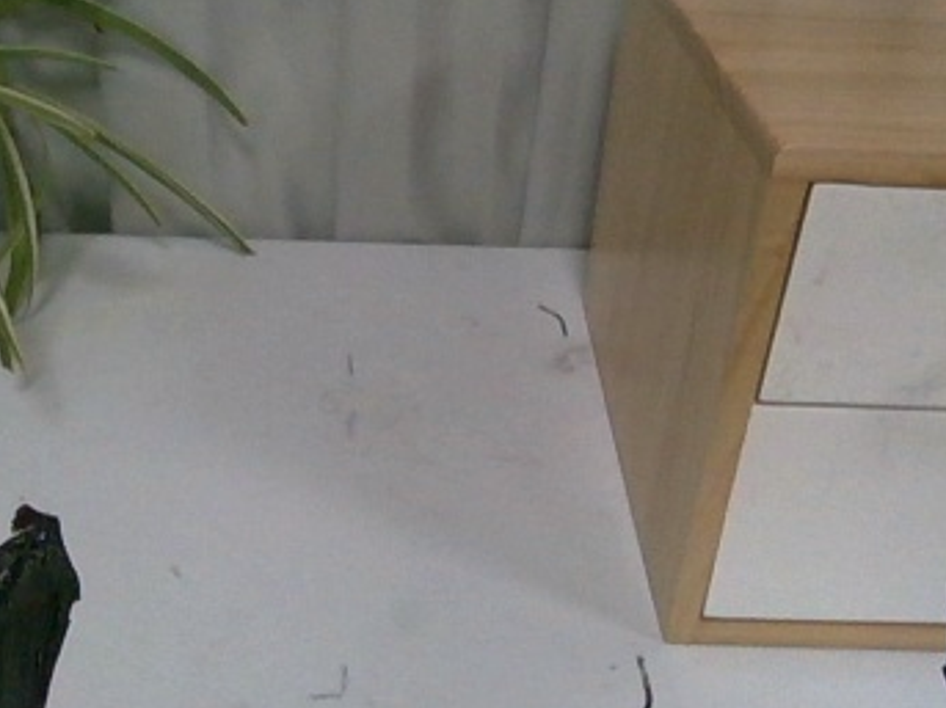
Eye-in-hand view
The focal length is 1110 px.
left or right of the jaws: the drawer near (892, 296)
Right
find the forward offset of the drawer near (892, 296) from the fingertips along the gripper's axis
Approximately 0.220 metres
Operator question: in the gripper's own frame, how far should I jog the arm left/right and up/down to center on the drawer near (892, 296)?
Right 0.146 metres, down 0.098 metres
